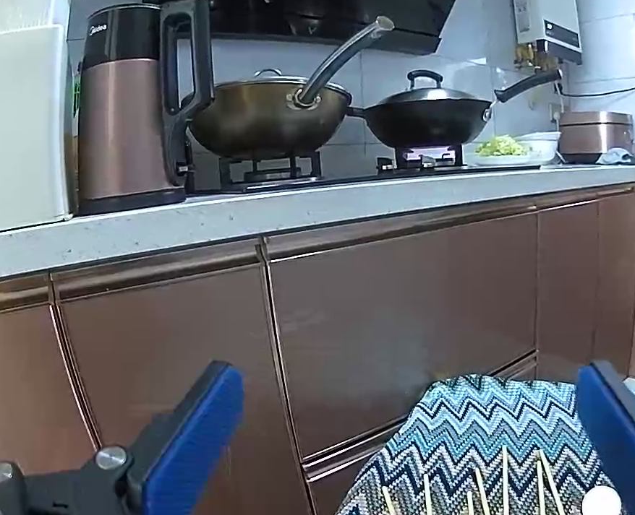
[request] What's nearer the camera in this picture, the spot at (332, 123) or the spot at (70, 422)? Reply in plain English.
[reply] Going with the spot at (70, 422).
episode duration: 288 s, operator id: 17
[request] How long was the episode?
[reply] 288 s
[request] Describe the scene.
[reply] This is a kitchen with a pale countertop above glossy brown cabinets. Cookware with lids sits on a gas stove, with an electric kettle to the left and a plate of chopped greens to the right. In the foreground, a gripper reaches toward a zigzag-patterned cloth with thin sticks on it.
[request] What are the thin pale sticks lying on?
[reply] A zigzag-patterned cloth
[request] What is the distance between the camera and the spot at (380, 116)? A rough figure will do. Reply in plain English.
[reply] 98 centimeters, roughly.
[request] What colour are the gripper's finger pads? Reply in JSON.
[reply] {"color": "blue"}
[request] Checking: how far is the spot at (84, 16) from my camera right now? A rough figure will do. Reply in plain English.
[reply] About 85 centimeters.
[request] The kettle at pixel (126, 108): more than 80 centimeters from the lens or not? Return a boolean.
[reply] false
